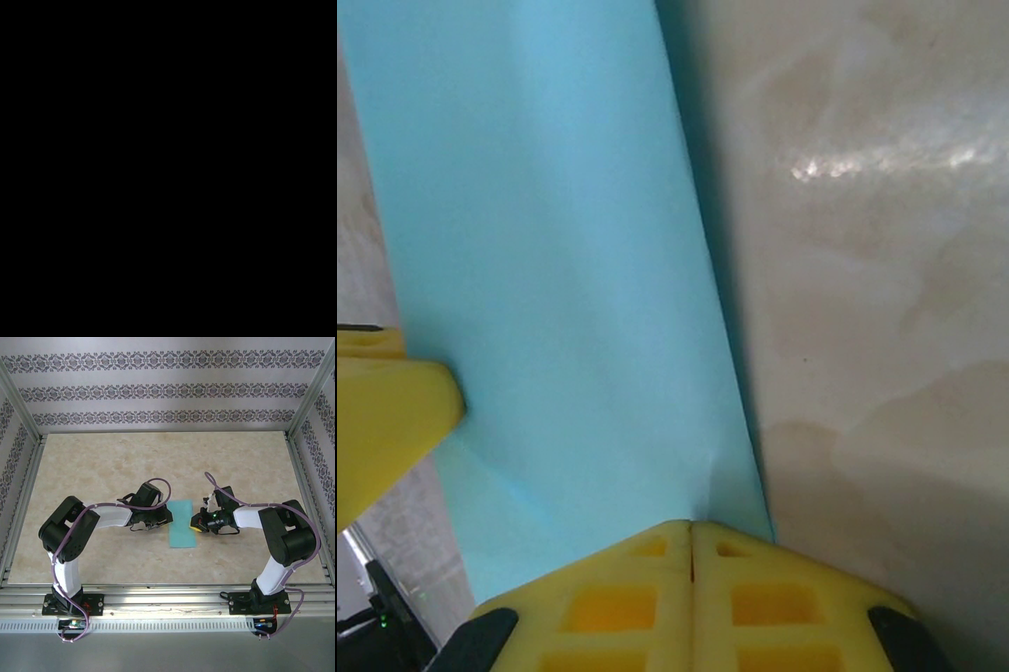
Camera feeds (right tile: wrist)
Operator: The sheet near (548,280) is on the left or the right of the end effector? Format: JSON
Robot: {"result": "left"}
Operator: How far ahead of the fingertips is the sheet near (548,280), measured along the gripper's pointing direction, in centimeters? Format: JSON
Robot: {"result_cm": 2}
